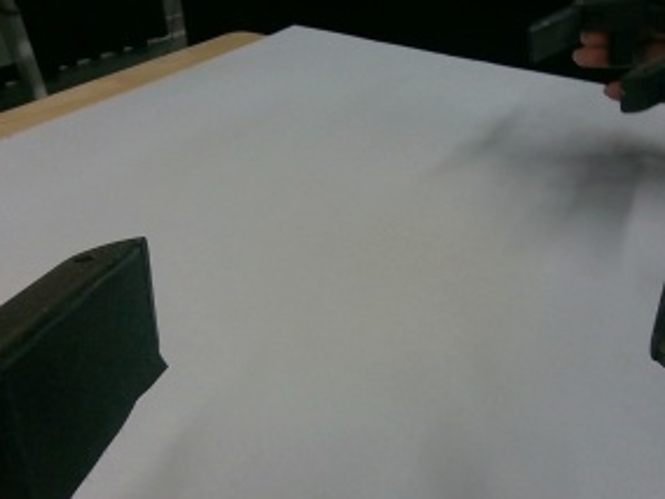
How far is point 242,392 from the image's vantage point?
226mm

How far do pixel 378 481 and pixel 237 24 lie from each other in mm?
1244

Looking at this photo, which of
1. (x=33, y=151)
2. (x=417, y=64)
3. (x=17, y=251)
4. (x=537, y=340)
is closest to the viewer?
(x=537, y=340)

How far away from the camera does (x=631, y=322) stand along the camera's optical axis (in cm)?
26.1

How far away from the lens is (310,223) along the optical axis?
325 mm

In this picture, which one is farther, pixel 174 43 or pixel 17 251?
pixel 174 43

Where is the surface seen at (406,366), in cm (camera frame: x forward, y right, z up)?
(23.7, 3.5, -5.5)

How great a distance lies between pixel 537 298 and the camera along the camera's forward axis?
273 millimetres

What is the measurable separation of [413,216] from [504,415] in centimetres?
15.0

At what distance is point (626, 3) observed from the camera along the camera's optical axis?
1.070 feet

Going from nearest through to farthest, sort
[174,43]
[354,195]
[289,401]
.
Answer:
[289,401] → [354,195] → [174,43]

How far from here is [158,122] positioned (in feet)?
1.428

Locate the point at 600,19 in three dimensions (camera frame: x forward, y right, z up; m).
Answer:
(0.337, 0.185, 0.158)

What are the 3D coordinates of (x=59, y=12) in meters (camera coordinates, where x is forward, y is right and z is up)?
(1.906, -1.011, 0.880)

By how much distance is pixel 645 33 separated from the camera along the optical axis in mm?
332

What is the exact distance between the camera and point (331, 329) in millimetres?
255

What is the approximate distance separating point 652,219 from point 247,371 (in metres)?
0.286

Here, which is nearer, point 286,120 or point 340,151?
point 340,151

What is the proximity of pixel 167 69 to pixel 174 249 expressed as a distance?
1.125 feet

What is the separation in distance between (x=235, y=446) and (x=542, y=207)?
25.5 cm

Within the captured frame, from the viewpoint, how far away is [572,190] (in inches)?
14.25

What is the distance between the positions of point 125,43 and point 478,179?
2.205 metres

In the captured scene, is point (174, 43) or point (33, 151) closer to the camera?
point (33, 151)
